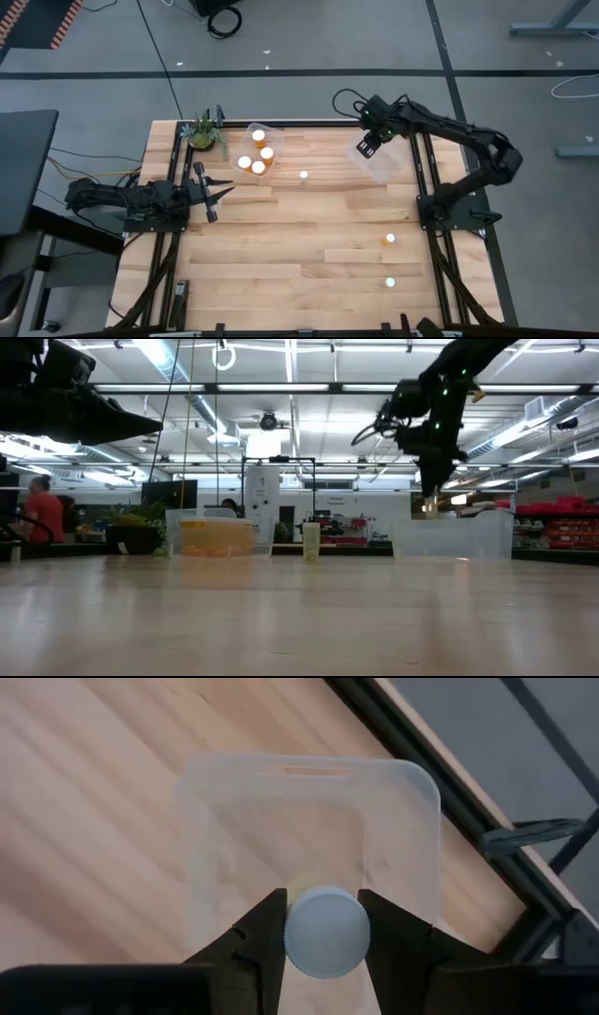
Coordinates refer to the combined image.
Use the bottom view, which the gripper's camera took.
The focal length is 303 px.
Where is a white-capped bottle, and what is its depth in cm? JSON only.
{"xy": [326, 929], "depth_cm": 8.7}
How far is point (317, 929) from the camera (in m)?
0.087
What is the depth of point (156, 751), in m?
0.220
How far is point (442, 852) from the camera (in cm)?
25.5
